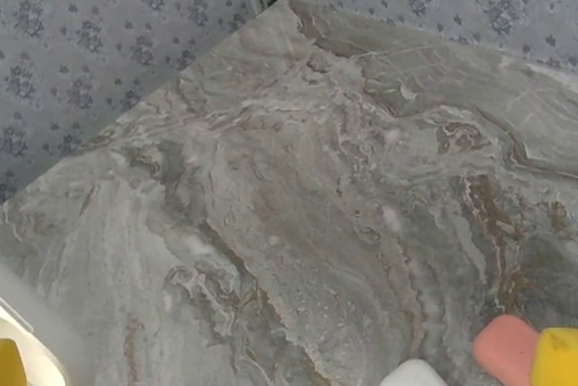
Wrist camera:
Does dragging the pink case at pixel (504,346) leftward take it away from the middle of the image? no
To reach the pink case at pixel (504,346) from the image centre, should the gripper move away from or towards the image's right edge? towards
